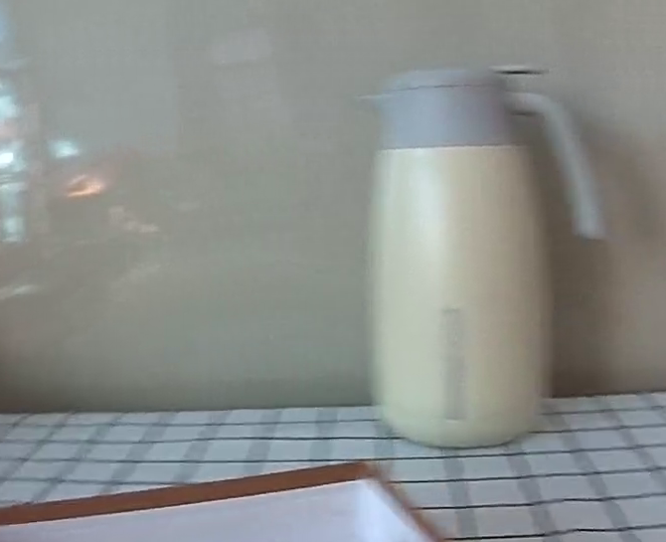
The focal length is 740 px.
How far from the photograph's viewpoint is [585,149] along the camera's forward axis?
0.647 meters

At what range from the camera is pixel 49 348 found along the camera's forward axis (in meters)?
0.700

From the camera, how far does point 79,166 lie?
0.677m

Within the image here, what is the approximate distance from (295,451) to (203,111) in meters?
0.316

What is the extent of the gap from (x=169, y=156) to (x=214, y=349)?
0.606ft

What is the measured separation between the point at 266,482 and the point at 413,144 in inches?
10.51

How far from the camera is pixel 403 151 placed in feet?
1.774

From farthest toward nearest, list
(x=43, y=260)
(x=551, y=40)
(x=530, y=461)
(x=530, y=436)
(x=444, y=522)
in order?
(x=43, y=260)
(x=551, y=40)
(x=530, y=436)
(x=530, y=461)
(x=444, y=522)

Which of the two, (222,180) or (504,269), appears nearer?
(504,269)

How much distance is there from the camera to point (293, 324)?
0.682 meters

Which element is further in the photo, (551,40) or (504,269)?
(551,40)

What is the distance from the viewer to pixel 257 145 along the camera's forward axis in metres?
0.666

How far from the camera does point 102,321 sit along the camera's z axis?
693 mm

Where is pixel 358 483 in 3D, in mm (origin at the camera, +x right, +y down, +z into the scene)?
(15, 116, 399)

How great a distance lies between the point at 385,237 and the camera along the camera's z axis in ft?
1.816

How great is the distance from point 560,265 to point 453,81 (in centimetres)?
22.5

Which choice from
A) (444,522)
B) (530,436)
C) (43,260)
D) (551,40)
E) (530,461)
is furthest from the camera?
(43,260)

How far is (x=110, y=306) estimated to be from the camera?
69.1 centimetres

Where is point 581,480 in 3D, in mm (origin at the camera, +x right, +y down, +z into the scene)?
(170, 135, 470)

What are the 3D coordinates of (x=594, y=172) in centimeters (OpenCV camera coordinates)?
(23.9, -9.4, 64.9)

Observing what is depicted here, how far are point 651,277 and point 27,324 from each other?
0.605m

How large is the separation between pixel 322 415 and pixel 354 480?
226mm

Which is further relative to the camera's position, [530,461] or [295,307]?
[295,307]
